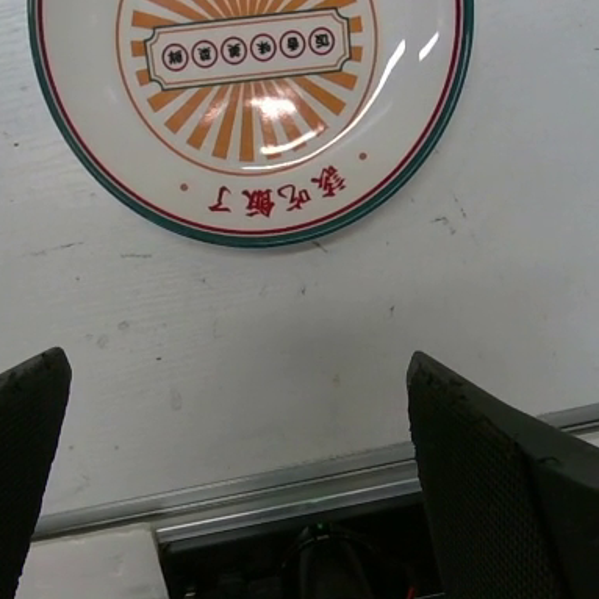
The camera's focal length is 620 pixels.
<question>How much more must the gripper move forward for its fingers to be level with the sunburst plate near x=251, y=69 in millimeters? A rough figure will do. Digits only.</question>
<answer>189</answer>
